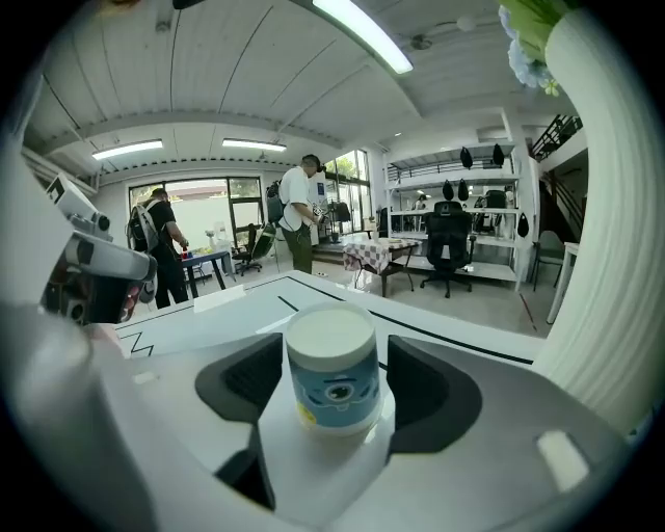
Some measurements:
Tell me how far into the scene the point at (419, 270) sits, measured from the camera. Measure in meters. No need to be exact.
2.48 m, roughly.

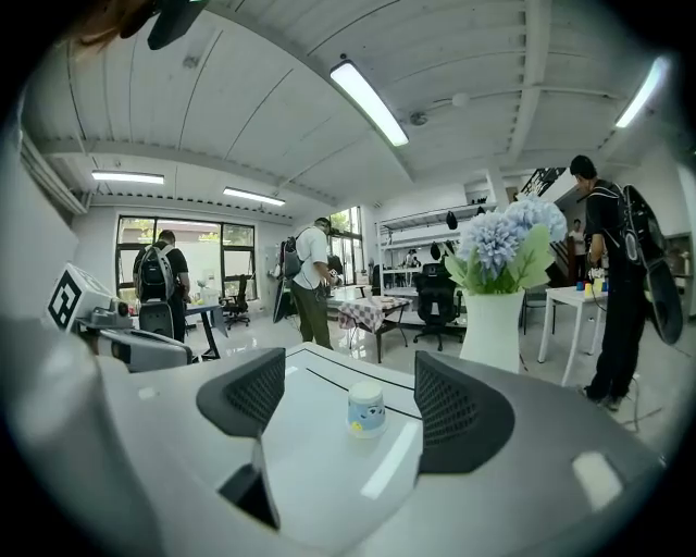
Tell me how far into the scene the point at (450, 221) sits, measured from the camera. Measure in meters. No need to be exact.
2.08 m, roughly.

